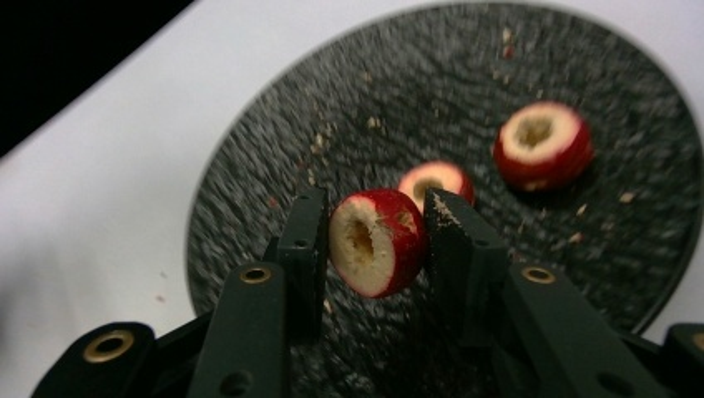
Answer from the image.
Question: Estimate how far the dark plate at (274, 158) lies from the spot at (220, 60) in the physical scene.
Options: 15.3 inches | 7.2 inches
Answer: 7.2 inches

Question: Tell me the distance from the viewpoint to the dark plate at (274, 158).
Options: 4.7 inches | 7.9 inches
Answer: 7.9 inches

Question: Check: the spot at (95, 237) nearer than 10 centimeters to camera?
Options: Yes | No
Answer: No

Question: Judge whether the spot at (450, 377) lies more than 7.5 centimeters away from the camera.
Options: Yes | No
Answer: Yes

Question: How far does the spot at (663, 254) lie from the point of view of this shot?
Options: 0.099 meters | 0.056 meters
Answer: 0.099 meters

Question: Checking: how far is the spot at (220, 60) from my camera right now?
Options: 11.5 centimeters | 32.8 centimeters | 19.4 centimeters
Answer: 32.8 centimeters

